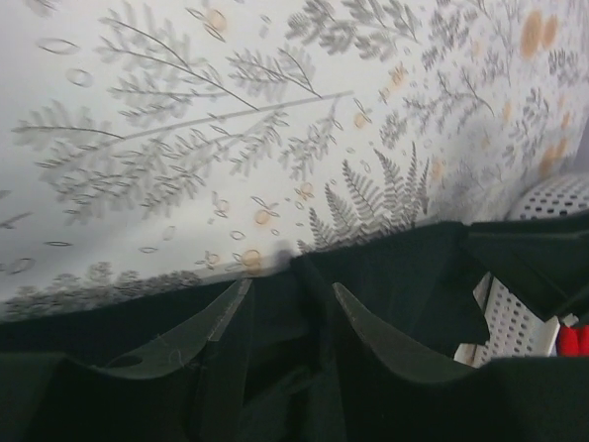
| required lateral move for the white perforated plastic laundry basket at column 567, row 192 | right |
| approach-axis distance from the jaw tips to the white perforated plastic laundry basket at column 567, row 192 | 0.226 m |
